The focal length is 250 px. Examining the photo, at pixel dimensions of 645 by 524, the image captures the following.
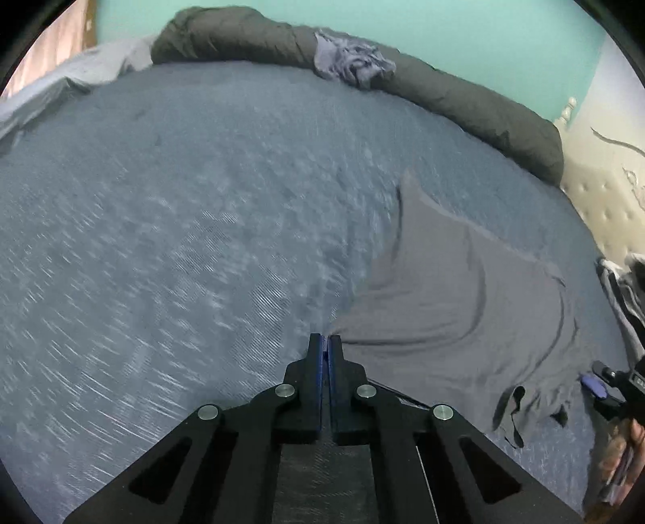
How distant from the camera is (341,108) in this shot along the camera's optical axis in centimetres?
40.5

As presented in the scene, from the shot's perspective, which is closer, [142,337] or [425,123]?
[142,337]

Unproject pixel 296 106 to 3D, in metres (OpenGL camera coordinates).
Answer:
(-0.047, 0.291, -0.360)

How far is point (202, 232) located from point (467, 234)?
0.850 feet

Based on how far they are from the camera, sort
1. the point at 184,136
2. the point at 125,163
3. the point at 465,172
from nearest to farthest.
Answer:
the point at 125,163
the point at 184,136
the point at 465,172

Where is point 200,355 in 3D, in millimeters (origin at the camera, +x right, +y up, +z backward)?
(-65, -43, -114)

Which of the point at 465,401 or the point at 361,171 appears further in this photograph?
the point at 361,171

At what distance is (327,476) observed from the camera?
0.307 ft

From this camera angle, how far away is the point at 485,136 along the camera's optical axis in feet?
2.275

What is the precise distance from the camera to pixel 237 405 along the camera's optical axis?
0.106 metres

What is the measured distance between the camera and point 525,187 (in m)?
0.572

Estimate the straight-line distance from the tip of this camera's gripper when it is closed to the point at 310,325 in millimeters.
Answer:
17

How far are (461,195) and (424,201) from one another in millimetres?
110

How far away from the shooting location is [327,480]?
0.301 ft

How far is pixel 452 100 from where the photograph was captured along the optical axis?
0.629 m

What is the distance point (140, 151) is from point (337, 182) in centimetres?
22.0

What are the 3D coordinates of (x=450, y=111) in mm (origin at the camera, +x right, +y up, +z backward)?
(443, 570, -653)

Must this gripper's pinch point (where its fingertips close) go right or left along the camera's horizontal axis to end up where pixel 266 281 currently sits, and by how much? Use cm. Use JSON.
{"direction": "left", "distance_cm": 3.6}

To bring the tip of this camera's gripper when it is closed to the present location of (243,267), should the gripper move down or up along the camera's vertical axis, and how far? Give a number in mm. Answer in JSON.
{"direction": "up", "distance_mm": 39}

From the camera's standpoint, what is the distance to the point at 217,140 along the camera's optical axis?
0.747 feet

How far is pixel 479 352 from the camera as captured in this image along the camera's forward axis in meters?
0.159

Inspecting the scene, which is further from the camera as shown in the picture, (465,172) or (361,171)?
(465,172)

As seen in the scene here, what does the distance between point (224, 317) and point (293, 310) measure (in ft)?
0.135

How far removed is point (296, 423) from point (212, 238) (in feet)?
0.437

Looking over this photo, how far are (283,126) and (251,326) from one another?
0.275 metres

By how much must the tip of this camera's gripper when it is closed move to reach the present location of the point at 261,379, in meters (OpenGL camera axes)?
(-0.032, -0.020, 0.012)

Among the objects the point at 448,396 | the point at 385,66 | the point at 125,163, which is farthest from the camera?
the point at 385,66
